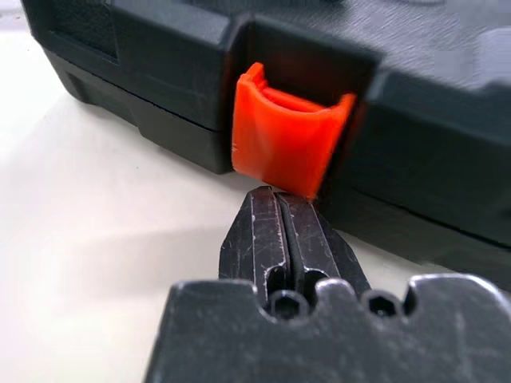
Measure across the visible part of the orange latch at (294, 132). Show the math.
Physical span ≈ 2.7 cm
Opposite edges: (233, 108), (334, 148)
Apparent span = sqrt((334 - 233)^2 + (148 - 108)^2) = 109 px
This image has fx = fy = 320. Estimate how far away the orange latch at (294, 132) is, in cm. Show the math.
Distance from the camera = focal length * physical span / apparent span = 320 * 2.7 / 109 = 7.9 cm
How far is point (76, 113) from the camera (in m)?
0.138
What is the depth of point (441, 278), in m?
0.047
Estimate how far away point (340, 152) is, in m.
0.081
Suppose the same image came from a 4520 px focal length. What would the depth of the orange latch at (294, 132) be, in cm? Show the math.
Distance from the camera = focal length * physical span / apparent span = 4520 * 2.7 / 109 = 112.0 cm
